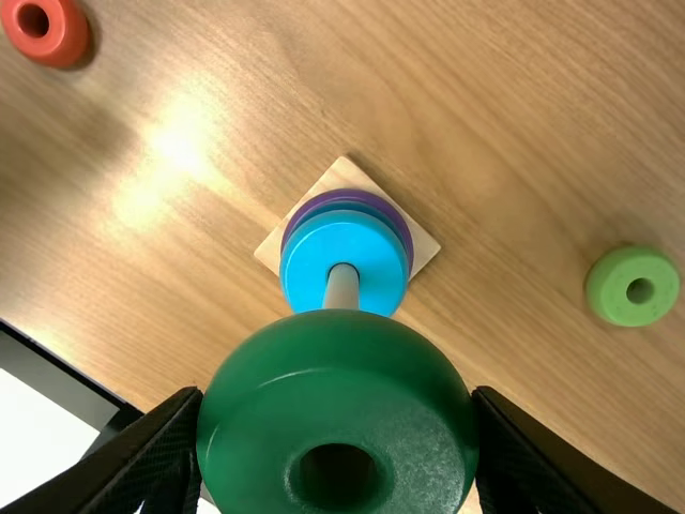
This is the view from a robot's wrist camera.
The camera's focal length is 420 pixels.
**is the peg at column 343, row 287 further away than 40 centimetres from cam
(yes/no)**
no

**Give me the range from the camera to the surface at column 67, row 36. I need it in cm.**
23.2

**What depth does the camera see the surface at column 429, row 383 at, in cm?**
7.7

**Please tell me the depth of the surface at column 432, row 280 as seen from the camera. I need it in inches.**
11.1

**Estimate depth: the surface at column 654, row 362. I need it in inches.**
11.5

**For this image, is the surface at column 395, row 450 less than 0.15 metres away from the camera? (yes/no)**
yes

